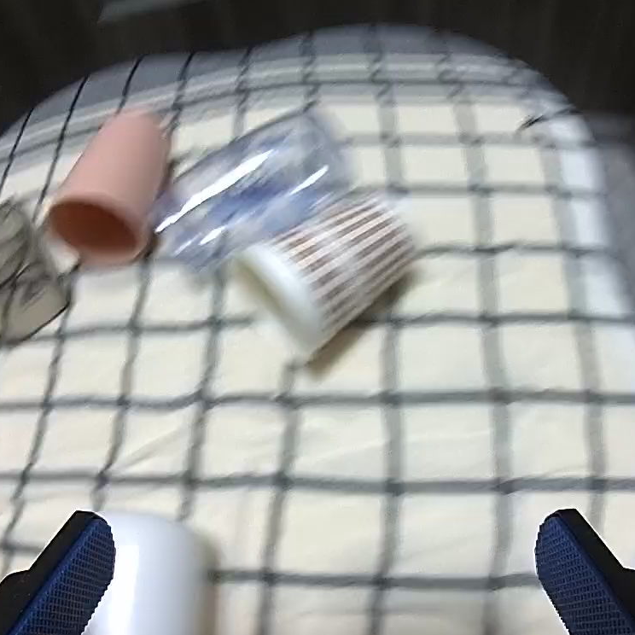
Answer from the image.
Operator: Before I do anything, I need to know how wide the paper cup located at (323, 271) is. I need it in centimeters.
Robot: About 5.5 centimeters.
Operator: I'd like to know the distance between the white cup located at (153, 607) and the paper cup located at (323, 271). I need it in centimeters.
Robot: About 17.8 centimeters.
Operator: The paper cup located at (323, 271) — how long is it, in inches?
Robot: About 3.6 inches.
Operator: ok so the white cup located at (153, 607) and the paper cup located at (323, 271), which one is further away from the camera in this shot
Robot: The paper cup.
